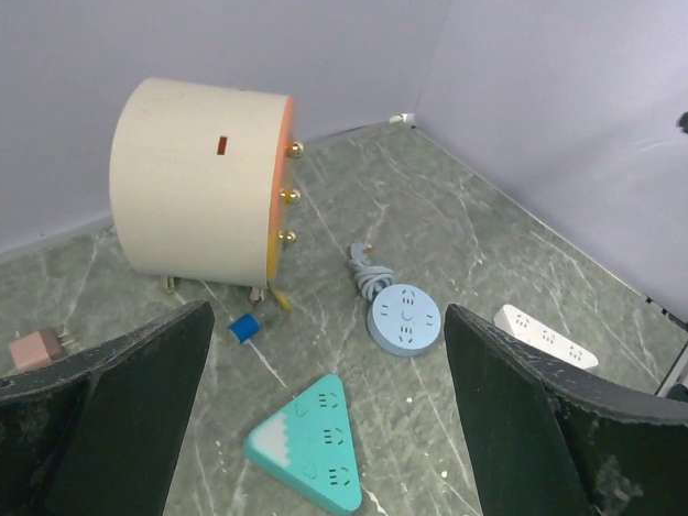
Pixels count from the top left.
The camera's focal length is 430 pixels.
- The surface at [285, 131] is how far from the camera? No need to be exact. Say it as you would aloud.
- Forty-six centimetres
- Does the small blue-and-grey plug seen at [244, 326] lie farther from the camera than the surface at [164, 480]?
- Yes
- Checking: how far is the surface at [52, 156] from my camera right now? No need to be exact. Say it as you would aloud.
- Fifty-six centimetres
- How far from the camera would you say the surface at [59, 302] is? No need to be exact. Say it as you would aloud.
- Fifty-six centimetres
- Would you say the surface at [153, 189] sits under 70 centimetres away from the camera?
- Yes
